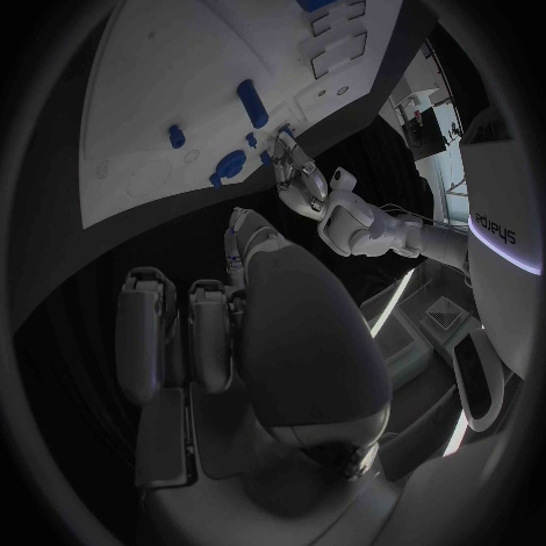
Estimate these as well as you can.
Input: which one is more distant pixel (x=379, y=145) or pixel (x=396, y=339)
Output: pixel (x=396, y=339)
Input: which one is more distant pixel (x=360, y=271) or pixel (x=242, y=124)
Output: pixel (x=360, y=271)
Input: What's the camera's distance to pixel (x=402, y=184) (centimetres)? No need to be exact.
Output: roughly 110 cm
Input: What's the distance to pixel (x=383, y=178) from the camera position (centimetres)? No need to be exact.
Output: roughly 106 cm
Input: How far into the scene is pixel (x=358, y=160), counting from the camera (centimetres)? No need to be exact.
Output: roughly 101 cm
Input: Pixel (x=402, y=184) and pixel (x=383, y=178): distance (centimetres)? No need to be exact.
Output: roughly 27 cm
